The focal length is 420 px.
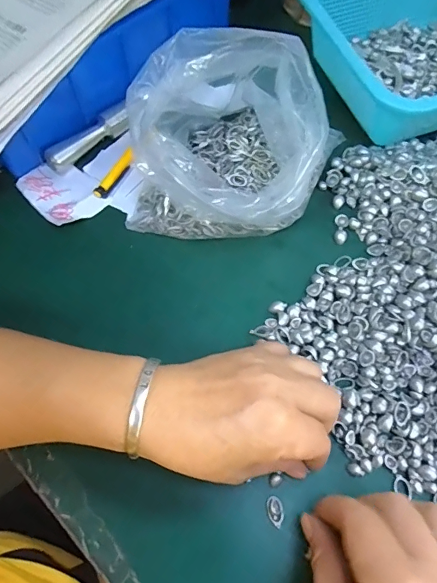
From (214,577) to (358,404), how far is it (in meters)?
0.14

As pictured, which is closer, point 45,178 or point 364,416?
point 364,416

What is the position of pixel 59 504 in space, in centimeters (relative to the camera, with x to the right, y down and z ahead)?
(-10.1, 13.5, 27.0)

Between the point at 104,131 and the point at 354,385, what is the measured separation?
304 millimetres

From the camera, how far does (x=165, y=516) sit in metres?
0.27

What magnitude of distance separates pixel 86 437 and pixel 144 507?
2.90 inches

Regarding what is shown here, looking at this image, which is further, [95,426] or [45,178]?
[45,178]

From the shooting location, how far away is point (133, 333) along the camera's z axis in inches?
12.66

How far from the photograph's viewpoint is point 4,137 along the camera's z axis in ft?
0.93

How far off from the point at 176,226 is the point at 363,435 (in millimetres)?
209

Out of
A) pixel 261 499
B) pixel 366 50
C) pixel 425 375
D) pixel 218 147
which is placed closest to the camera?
pixel 261 499

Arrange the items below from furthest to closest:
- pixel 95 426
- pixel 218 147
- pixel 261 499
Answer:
pixel 218 147 > pixel 261 499 > pixel 95 426

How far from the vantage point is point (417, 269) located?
0.32 metres

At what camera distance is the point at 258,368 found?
239mm

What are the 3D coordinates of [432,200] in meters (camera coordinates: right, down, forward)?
(0.169, -0.072, 0.335)

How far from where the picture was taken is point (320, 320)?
318 millimetres

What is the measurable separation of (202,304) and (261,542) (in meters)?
0.17

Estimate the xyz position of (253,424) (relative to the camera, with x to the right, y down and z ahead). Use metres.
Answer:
(0.018, 0.067, 0.215)

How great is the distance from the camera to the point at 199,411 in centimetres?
22.2

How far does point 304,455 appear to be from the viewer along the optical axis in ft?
0.75

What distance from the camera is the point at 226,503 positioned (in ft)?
0.89

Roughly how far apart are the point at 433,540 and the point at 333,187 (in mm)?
268

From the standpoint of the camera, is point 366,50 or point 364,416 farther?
point 366,50
